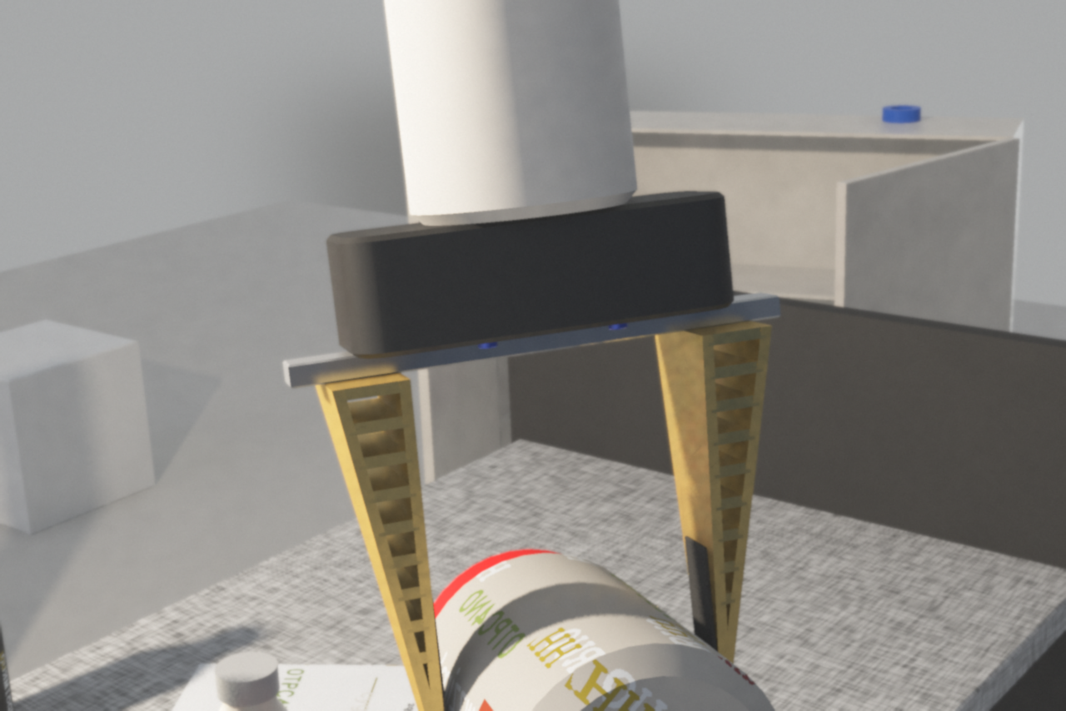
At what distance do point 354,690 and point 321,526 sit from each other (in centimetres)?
242.9

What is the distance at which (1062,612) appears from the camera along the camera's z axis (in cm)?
118.2

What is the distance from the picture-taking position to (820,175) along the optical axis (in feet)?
8.152

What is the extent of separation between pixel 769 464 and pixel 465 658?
1.000 m

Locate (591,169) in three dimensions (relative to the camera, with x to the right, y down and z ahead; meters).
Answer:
(0.014, -0.045, 0.377)

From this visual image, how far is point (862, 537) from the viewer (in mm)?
1308

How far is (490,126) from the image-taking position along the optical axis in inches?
14.58

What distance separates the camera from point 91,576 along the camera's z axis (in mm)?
3290

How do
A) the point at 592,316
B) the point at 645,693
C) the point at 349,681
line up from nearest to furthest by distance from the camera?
1. the point at 645,693
2. the point at 592,316
3. the point at 349,681

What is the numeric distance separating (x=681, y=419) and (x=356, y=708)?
0.705 m

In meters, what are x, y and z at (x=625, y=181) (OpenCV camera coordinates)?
(0.023, -0.043, 0.387)

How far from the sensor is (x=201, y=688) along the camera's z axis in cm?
110.8

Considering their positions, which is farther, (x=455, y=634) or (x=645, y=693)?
(x=455, y=634)

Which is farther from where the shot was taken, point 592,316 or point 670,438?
point 670,438

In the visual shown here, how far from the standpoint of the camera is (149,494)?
371.6 cm

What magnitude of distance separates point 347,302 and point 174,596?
2.927 meters

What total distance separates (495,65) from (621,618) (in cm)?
13.7

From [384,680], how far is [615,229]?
775 millimetres

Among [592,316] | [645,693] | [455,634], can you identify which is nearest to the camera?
[645,693]

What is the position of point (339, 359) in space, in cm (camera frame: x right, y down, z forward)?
(-4.8, 0.1, 38.7)

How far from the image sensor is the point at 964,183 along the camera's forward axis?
2.119 meters

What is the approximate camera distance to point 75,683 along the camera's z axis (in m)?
1.121
